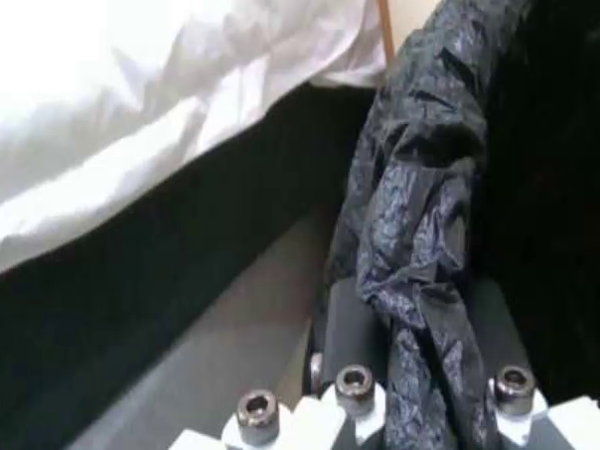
nearest to cam (point (x=378, y=396)|point (x=275, y=155)) = point (x=378, y=396)
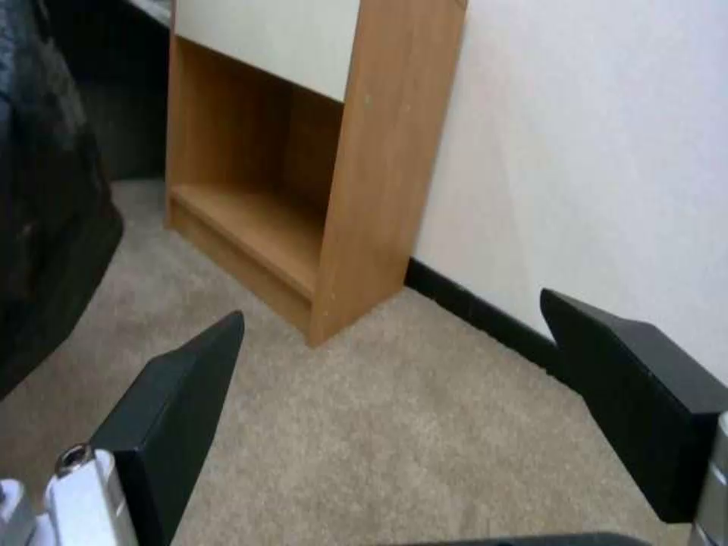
nearest to cam (point (x=109, y=38)|point (x=547, y=461)) = point (x=547, y=461)
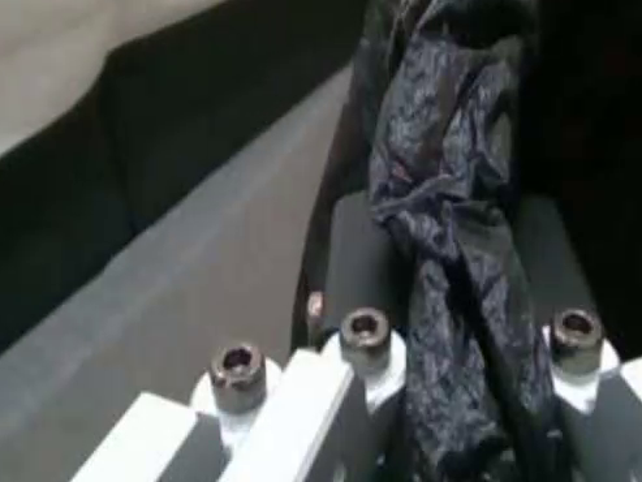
nearest to cam (point (x=241, y=258)|point (x=619, y=464)) = point (x=619, y=464)
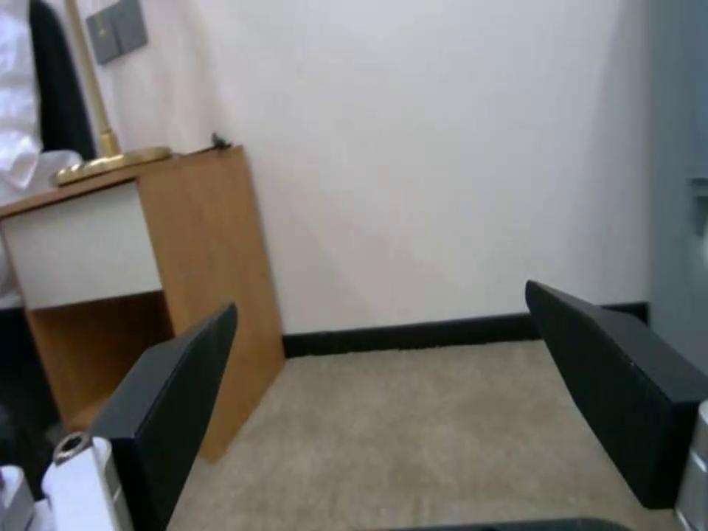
nearest to cam (point (x=404, y=370)|point (x=580, y=353)) = point (x=580, y=353)
